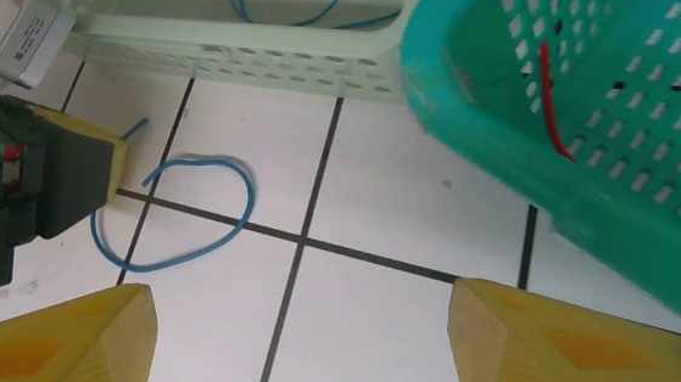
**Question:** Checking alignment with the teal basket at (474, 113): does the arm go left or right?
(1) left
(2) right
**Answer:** 2

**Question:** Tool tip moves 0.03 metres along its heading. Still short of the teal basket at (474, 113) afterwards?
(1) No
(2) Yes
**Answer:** 2

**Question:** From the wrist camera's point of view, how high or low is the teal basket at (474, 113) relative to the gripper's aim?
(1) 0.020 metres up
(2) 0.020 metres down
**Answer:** 1

